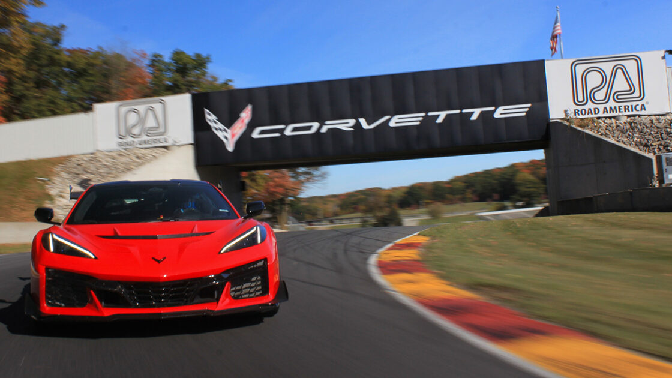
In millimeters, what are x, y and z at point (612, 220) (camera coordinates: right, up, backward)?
(7208, -822, -12609)

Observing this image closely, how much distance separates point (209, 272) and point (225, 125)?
65.9 feet

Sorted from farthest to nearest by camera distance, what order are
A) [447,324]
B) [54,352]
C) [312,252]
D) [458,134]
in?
[458,134], [312,252], [447,324], [54,352]

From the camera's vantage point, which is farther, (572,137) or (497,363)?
(572,137)

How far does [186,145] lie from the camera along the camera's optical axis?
910 inches

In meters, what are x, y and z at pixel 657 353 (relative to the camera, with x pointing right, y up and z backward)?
(2.18, -1.11, -3.27)

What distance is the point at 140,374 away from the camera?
2.99 meters

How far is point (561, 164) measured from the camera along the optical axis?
20.3 m

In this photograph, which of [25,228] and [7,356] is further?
[25,228]

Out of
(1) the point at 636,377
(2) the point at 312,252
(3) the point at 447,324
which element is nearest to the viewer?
(1) the point at 636,377

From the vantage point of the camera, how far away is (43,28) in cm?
4166

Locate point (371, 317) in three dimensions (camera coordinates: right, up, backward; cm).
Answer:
(32, -117, -438)

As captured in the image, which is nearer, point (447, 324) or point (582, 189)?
point (447, 324)

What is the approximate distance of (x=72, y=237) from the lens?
3820mm

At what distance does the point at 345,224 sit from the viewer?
41906 millimetres

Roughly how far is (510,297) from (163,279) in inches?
143

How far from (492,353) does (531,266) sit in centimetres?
440

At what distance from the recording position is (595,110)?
20.7 metres

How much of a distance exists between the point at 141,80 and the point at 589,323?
4547 cm

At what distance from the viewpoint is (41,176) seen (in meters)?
22.5

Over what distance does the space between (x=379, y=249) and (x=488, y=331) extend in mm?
6230

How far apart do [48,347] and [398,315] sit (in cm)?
283

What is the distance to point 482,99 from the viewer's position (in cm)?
2117
